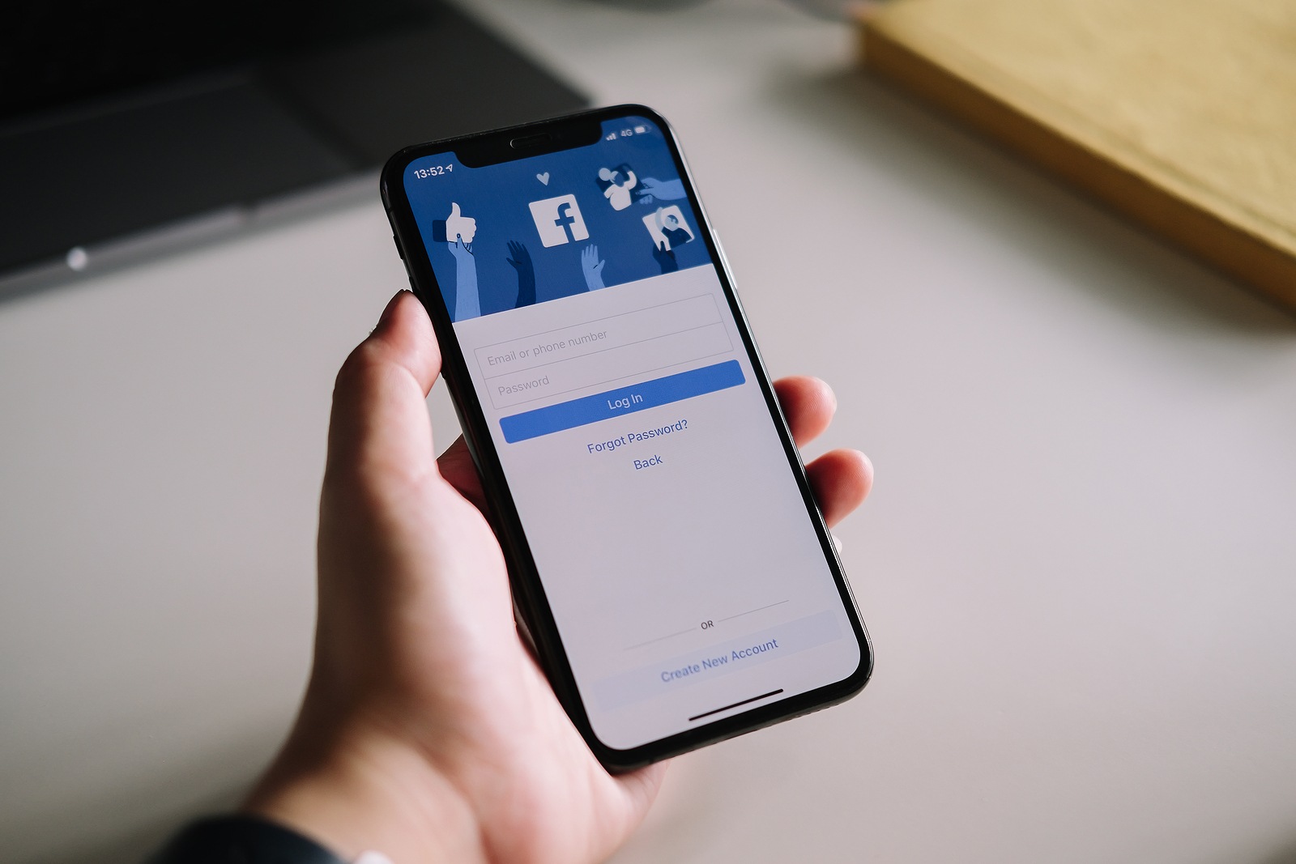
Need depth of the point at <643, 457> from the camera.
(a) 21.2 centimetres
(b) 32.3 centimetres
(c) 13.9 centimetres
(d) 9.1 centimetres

(b)

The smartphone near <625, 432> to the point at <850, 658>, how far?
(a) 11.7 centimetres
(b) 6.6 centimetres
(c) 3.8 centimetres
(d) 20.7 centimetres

(b)

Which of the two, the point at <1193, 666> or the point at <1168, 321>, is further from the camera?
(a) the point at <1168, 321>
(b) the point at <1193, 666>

(a)

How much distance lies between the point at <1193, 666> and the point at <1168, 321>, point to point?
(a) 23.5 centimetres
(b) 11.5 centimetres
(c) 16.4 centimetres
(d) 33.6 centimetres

(b)

